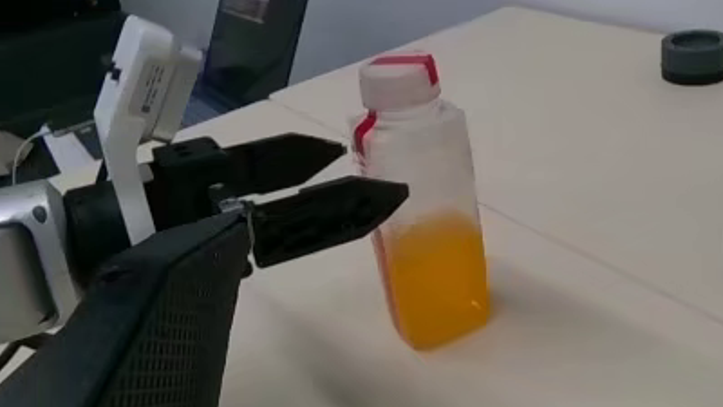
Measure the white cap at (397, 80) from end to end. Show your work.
Real size ≈ 3.7 cm
Endpoints: (360, 86), (437, 75)
Size in the image = √((437 - 360)² + (86 - 75)²) = 78 px
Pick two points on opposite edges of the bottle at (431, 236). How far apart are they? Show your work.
Real size ≈ 15.5 cm
Endpoints: (392, 54), (453, 339)
Size in the image = √((453 - 392)² + (339 - 54)²) = 291 px
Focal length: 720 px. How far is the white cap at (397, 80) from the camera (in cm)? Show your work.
Depth = focal length × real size / size in the image = 720 × 3.7 / 78 = 34.2 cm
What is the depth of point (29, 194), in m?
0.280
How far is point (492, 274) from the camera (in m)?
0.439
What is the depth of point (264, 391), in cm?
37.5
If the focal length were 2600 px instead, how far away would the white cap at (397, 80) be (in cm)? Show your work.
Depth = focal length × real size / size in the image = 2600 × 3.7 / 78 = 123.3 cm
